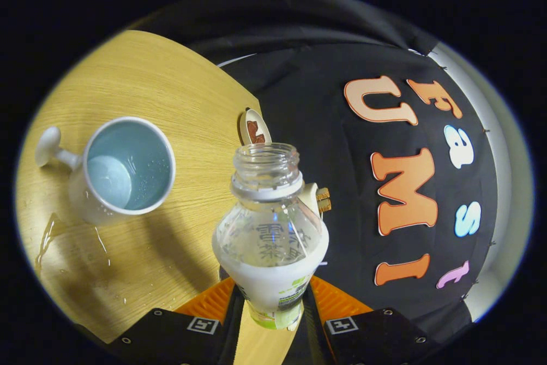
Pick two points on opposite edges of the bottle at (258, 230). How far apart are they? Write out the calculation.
Real size: about 5.6 cm
Edge pixels: (221, 220), (327, 249)
Apparent size = sqrt((327 - 221)^2 + (249 - 220)^2) = 110 px
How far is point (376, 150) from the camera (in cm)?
56.7
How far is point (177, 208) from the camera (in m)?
0.255
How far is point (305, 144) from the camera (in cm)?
65.3
